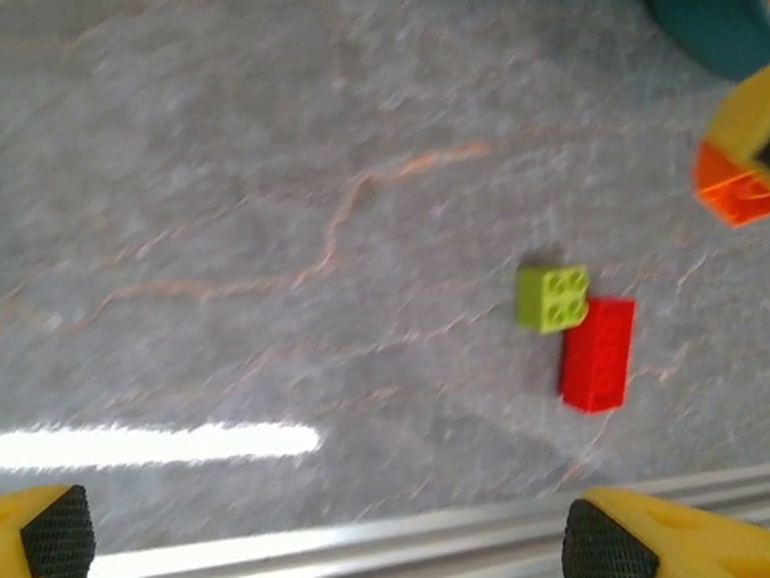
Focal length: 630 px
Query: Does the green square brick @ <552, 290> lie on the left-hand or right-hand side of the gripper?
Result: Looks like right.
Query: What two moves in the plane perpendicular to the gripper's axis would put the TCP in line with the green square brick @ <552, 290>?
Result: The gripper should go 11.6 centimetres right and 7.2 centimetres down.
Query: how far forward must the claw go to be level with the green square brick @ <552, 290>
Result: Around 22.1 centimetres forward.
